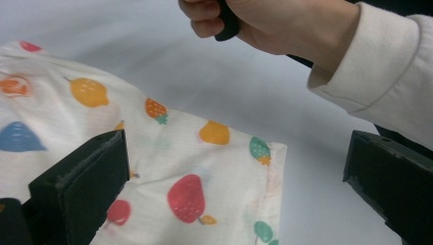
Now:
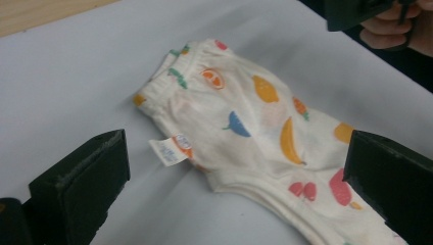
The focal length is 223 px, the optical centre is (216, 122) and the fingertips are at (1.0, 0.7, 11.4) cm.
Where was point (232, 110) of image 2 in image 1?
[15, 121]
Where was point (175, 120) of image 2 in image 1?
out of view
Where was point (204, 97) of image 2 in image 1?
out of view
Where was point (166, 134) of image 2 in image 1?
out of view
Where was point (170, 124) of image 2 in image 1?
out of view
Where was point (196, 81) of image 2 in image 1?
out of view
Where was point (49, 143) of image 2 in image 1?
out of view
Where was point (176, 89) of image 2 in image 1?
out of view
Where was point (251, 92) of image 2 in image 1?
[68, 97]
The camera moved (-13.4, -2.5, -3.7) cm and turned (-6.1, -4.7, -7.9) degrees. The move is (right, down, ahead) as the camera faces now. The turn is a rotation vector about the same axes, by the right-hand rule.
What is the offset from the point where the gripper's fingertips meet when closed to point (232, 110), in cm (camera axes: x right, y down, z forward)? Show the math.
Same point in image 1: (15, 121)
Lens distortion: small
Without the rotation = (15, 121) rotated by (6.1, 4.7, 7.9) degrees = (47, 73)
Shift in x = 47 - 232 = -185 px
Pixels from centre = 47 - 216 = -169 px
Depth = (focal length * move right - pixels from centre * move ahead) / shift = (223 * (-13.4) - (-169) * (-3.7)) / (-185) = (-2988.2 - 625.3) / (-185) = -3613.5 / (-185) = 19.5 cm
Right of the camera = (x - centre x) * depth / focal length = (232 - 216) * 19.5 / 223 = 1.4 cm
Down from the camera = (y - centre y) * depth / focal length = (110 - 122) * 19.5 / 223 = -1.0 cm
Offset = (right, down, depth) - fingertips = (1.4, -1.0, 19.5) - (1.0, 0.7, 11.4) = (0.4, -1.7, 8.1) cm
Between the fingers? no
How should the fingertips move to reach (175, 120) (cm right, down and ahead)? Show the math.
Same point in image 1: out of view, so can't triangulate
Depth: about 17.5 cm
Right of the camera = (x - centre x) * depth / focal length = (175 - 216) * 17.5 / 223 = -3.2 cm
Down from the camera = (y - centre y) * depth / focal length = (120 - 122) * 17.5 / 223 = -0.2 cm
Offset = (right, down, depth) - fingertips = (-3.2, -0.2, 17.5) - (1.0, 0.7, 11.4) = (-4.2, -0.9, 6.1) cm
Between the fingers? no
